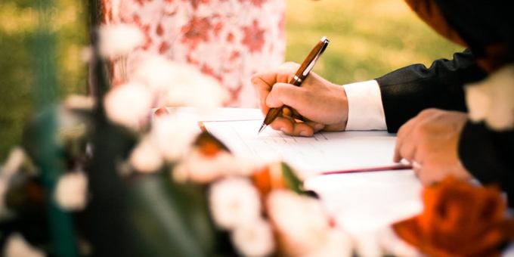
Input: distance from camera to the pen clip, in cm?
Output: Somewhere near 94.7 cm.
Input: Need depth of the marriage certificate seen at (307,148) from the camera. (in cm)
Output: I'd say 88.6 cm.
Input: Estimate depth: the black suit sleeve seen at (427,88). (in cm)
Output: About 96.6 cm.
